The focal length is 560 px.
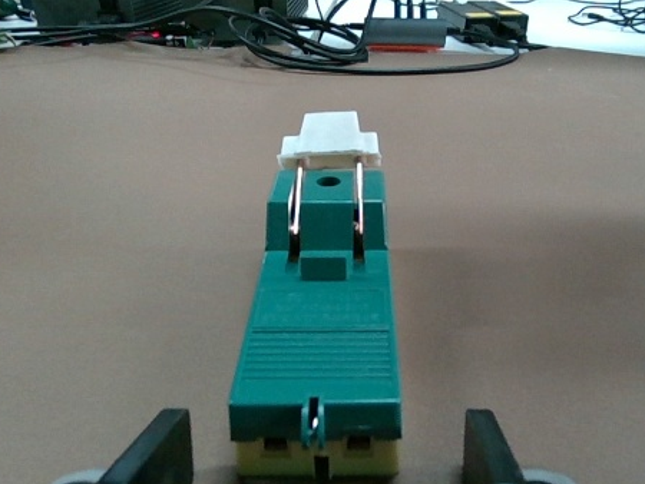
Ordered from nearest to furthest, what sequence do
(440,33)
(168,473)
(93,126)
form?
(168,473) → (93,126) → (440,33)

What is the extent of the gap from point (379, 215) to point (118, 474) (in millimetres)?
108

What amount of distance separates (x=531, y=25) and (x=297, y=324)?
72.1cm

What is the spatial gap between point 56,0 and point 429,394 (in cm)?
68.6

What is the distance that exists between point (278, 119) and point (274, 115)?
12mm

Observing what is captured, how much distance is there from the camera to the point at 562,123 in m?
0.389

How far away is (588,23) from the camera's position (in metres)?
0.740

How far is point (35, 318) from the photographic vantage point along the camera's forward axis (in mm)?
218

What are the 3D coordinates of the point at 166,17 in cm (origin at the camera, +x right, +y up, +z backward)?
(-16.6, 24.1, -61.4)

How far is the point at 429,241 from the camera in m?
0.255

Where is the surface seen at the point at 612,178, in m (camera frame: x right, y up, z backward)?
(0.168, 0.037, -0.306)

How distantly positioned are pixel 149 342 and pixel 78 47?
53.4 cm

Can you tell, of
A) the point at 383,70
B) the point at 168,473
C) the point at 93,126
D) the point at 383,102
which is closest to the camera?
the point at 168,473

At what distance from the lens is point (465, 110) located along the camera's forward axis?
16.42 inches

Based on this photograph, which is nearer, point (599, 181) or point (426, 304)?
point (426, 304)

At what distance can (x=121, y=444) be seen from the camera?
164 millimetres

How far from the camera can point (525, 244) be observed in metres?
0.248

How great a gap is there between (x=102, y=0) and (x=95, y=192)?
44.7 cm

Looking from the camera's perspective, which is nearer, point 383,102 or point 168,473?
point 168,473

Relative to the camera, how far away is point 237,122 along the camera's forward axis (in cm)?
40.5

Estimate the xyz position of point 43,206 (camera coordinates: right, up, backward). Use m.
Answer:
(-0.143, 0.018, -0.300)

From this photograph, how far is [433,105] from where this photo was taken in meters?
0.433

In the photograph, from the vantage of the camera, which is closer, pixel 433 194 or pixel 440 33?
pixel 433 194
